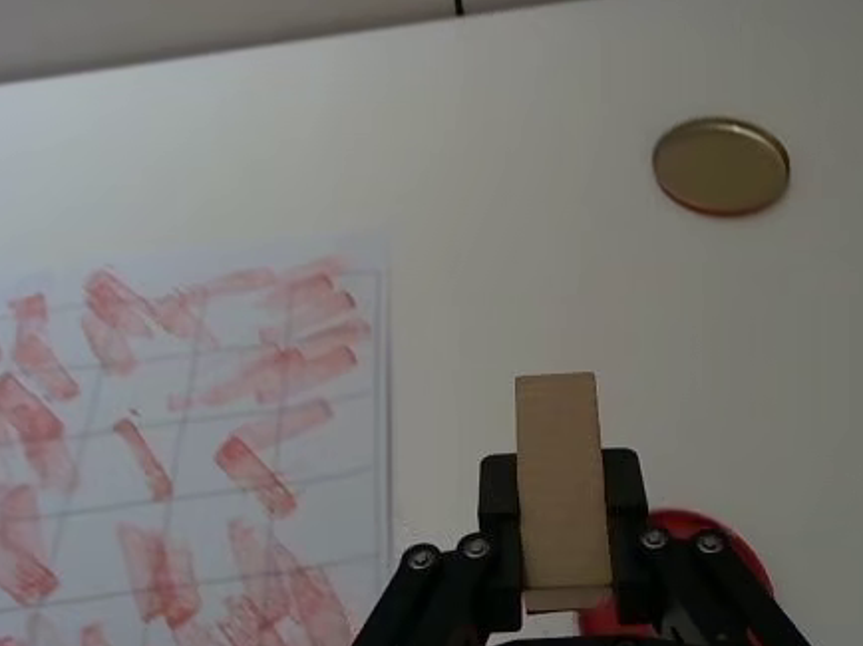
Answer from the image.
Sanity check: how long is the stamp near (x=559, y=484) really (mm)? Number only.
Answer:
48
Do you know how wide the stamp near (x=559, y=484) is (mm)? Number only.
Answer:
18
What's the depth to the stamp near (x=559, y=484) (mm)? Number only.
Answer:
162
